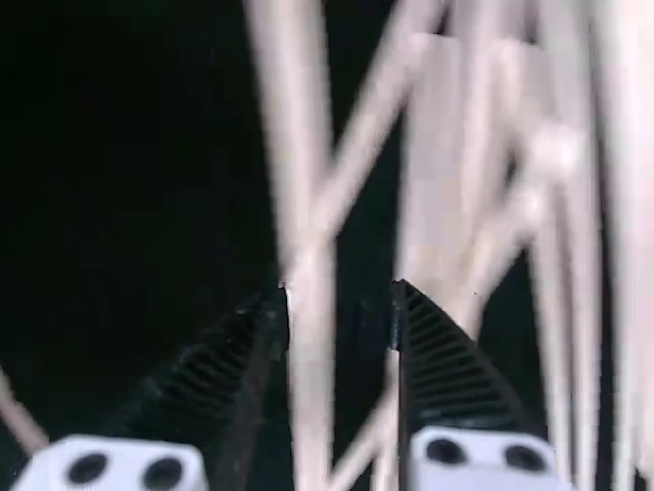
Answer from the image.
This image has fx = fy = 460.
Check whether the distance from the camera to the spot at pixel (434,177) is below 7 centimetres.
Answer:
no
How far into the scene is the spot at pixel (613,455), counting from the camera? Answer in cm. Just the number.
Answer:
17.4
how far the spot at pixel (434,177) from the spot at pixel (66,49)
Answer in cm. Just the number.
Answer:
10.8
Need the camera-distance difference: the spot at pixel (426,267) minus the spot at pixel (66,49). Answer in cm. Just the number.
Answer:
2.3
How far is the spot at pixel (321,29) from me, looking through this camera? Answer in cm. Just the number.
Answer:
12.5
Work out how far the spot at pixel (498,216) is from the camera's viewpoint. Answer in cm. Just the number.
Answer:
14.4
